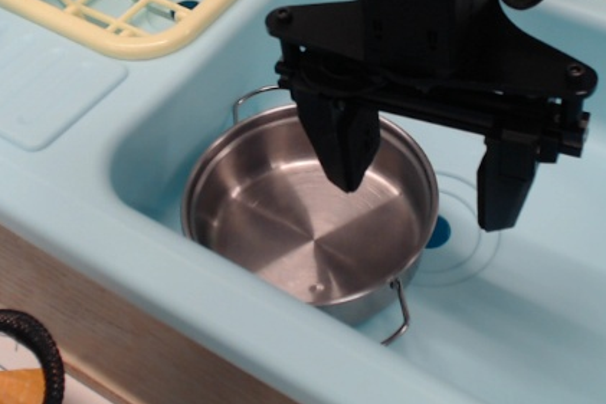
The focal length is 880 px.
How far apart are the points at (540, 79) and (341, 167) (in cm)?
8.1
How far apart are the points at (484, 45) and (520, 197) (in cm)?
5.0
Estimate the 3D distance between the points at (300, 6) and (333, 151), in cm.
5.0
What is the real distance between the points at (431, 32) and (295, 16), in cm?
5.4
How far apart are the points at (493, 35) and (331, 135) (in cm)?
6.2
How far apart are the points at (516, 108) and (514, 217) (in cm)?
4.4
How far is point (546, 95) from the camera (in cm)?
24.4
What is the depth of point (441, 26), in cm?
23.5
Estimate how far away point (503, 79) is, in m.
0.25
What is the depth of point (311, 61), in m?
0.28
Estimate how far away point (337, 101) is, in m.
0.27
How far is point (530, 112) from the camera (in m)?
0.25
